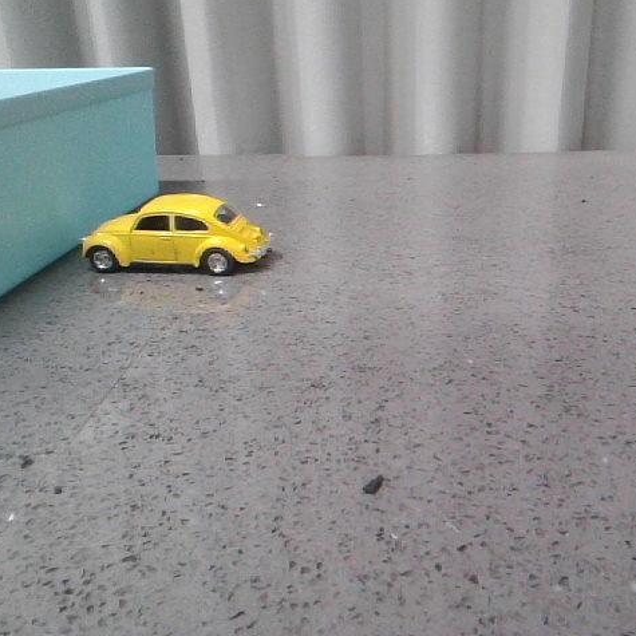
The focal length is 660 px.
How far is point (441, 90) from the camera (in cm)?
69.5
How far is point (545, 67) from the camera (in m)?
0.69
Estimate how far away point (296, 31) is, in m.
0.69
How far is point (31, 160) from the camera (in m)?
0.38
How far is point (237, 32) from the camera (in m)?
0.71
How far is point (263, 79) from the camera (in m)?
0.76
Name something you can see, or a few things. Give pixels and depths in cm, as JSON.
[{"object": "yellow toy beetle car", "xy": [204, 230], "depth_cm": 37.9}, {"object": "grey pleated curtain", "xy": [233, 72], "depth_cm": 71.6}]
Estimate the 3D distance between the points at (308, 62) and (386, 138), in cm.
14.3
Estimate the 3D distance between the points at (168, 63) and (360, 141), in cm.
25.1
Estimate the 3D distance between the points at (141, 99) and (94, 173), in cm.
9.7
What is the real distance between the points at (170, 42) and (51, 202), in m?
0.46
